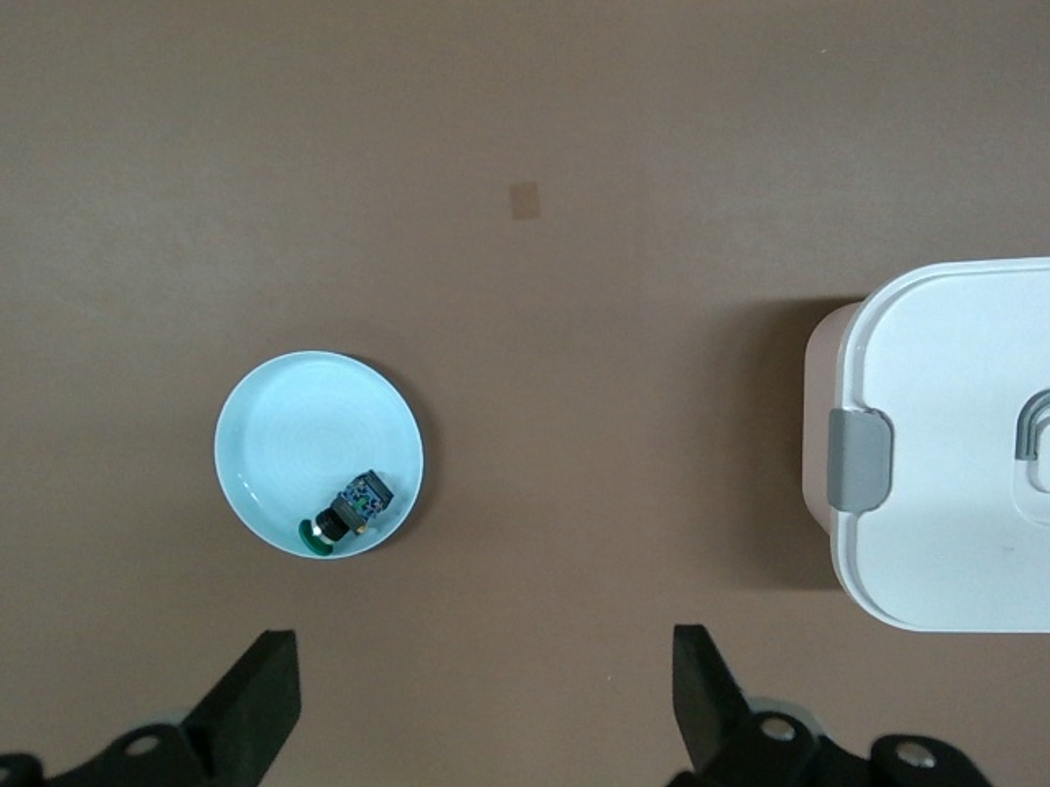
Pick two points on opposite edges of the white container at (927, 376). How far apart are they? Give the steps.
Actual size ≈ 22.9 cm
Opposite edges: (926, 268), (926, 630)
Apparent size = 630 - 268 = 362 px
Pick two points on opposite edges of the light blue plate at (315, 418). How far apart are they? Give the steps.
Actual size ≈ 18.3 cm
Opposite edges: (215, 454), (422, 454)
Apparent size = 422 - 215 = 207 px
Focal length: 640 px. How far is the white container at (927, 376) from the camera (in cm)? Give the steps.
Depth = focal length × actual size / apparent size = 640 × 22.9 / 362 = 40.5 cm
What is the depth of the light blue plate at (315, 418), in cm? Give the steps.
Depth = focal length × actual size / apparent size = 640 × 18.3 / 207 = 56.6 cm
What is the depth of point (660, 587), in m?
0.57
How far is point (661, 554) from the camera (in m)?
0.57
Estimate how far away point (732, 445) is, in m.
0.55
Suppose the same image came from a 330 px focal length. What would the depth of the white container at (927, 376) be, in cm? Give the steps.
Depth = focal length × actual size / apparent size = 330 × 22.9 / 362 = 20.9 cm
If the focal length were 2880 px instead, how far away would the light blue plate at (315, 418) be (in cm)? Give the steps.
Depth = focal length × actual size / apparent size = 2880 × 18.3 / 207 = 254.6 cm
